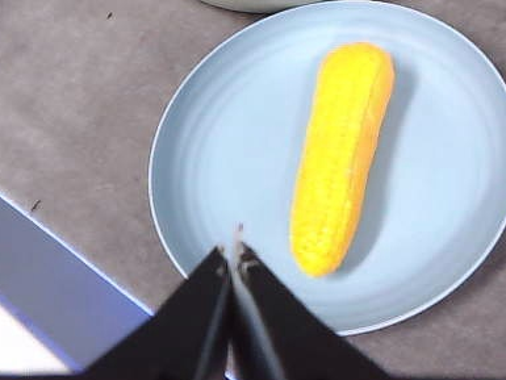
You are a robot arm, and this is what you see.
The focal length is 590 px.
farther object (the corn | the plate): The plate
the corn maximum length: 13 centimetres
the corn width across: 3 centimetres
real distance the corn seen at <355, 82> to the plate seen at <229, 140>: 9 centimetres
